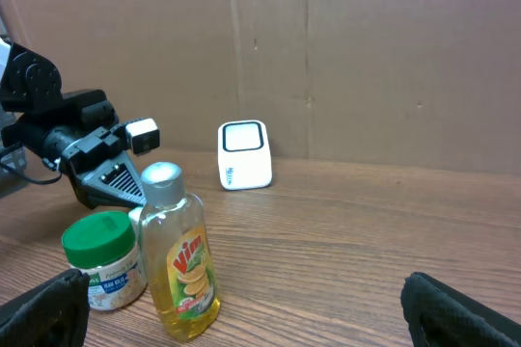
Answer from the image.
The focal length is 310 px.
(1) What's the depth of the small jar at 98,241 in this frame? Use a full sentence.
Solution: The estimated depth of the small jar at 98,241 from the camera is 29.7 centimeters.
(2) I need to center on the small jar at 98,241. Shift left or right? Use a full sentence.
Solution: With respect to the fingers, the small jar at 98,241 is located on the left.
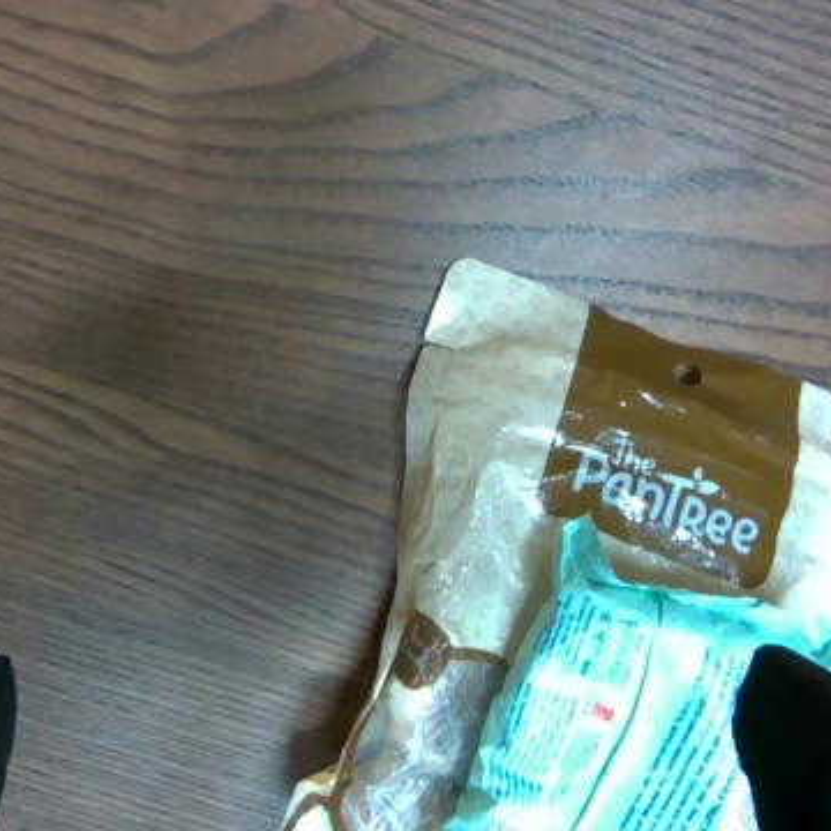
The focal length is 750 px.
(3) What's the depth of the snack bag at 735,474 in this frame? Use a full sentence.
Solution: The estimated depth of the snack bag at 735,474 from the camera is 21.0 centimeters.
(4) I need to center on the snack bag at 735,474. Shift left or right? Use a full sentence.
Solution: With respect to the fingers, the snack bag at 735,474 is located on the right.
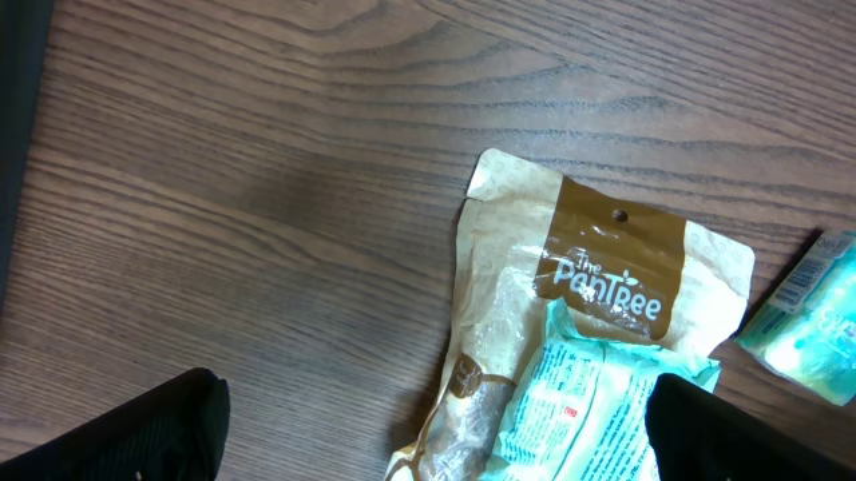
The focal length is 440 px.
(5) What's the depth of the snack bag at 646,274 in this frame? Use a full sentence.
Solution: The estimated depth of the snack bag at 646,274 from the camera is 20.9 centimeters.
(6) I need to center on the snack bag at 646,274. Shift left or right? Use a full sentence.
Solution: With respect to the fingers, the snack bag at 646,274 is located on the right.
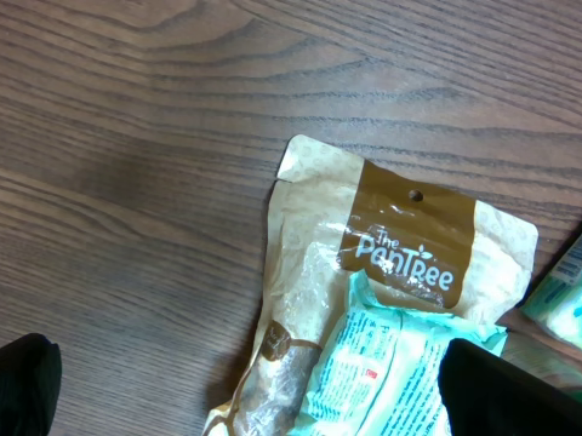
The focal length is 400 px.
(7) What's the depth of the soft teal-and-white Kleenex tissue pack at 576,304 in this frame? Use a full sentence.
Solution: The estimated depth of the soft teal-and-white Kleenex tissue pack at 576,304 from the camera is 21.1 centimeters.
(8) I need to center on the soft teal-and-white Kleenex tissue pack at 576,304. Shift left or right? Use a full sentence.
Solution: With respect to the fingers, the soft teal-and-white Kleenex tissue pack at 576,304 is located on the right.
